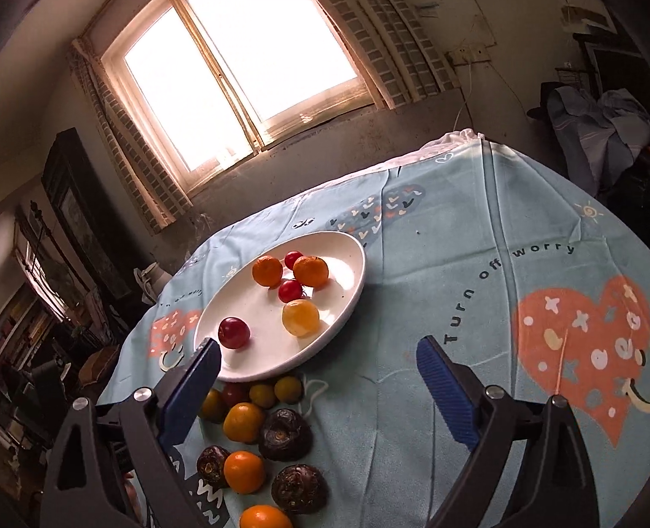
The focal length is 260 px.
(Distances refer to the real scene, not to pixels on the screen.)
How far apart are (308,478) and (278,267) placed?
11.29 inches

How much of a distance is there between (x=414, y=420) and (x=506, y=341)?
0.09 meters

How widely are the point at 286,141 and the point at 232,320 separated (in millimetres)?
949

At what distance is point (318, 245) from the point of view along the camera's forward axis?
388 millimetres

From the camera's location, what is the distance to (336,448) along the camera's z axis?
16.0cm

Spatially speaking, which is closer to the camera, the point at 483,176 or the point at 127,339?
the point at 483,176

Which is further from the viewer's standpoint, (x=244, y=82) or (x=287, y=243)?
(x=244, y=82)

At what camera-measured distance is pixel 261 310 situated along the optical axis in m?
0.35

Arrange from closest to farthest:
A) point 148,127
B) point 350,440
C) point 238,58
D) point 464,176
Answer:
1. point 350,440
2. point 464,176
3. point 238,58
4. point 148,127

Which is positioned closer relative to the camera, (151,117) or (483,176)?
(483,176)

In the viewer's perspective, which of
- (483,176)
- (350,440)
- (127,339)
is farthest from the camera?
(127,339)

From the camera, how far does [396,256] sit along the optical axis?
301 millimetres

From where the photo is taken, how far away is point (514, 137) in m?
0.83

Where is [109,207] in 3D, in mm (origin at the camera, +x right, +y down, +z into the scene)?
(-1409, -380, 1235)

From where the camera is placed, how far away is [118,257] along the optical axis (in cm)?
125.8

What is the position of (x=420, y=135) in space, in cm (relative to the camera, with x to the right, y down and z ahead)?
(40.7, -54.7, 94.8)

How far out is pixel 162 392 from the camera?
0.07 metres

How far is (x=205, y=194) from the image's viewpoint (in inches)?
47.48

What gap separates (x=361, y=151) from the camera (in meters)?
1.03

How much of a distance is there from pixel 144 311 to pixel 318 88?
1704 mm

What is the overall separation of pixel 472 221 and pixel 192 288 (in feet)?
1.86

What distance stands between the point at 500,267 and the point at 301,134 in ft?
3.32

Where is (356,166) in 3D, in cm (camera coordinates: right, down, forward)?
(13.8, -42.7, 107.2)
